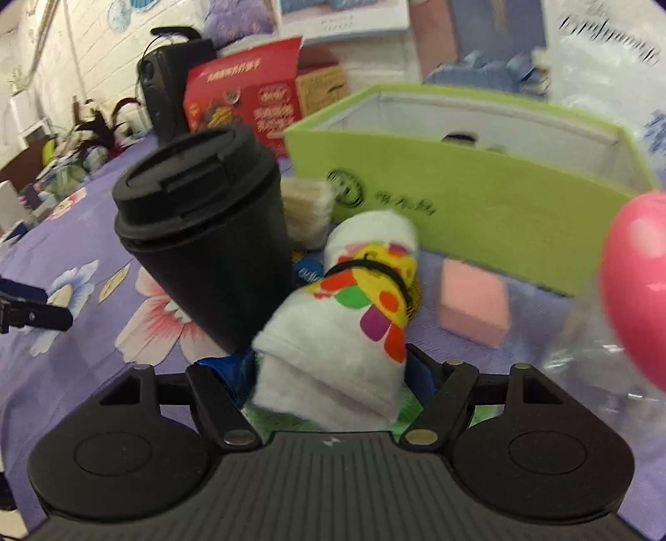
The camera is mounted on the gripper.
Which of these is closer to the viewer: the surface at x=341, y=103 or the open green box near x=478, y=199?
Answer: It looks like the open green box near x=478, y=199 is nearer.
Camera-to-surface at x=315, y=174 range?
Answer: I'd estimate 0.248 metres.
Tell me how much more distant the pink block near x=475, y=308 is than the surface at x=235, y=248.
Answer: Around 0.040 metres deeper.
Is the surface at x=305, y=192 more in the foreground than the black lidded cup near x=207, y=232? (Y/N)
Answer: N
Quick sanity check: the surface at x=376, y=74 more than 0.2 metres out from the camera? (Y/N)
Answer: Y
Determine whether the surface at x=356, y=333 or the surface at x=336, y=33 is closer to the camera.
Answer: It's the surface at x=356, y=333.
Please determine how far apart the pink block near x=475, y=308 and the open green box near x=478, y=199 are.
Answer: Looks like 0.066 metres.
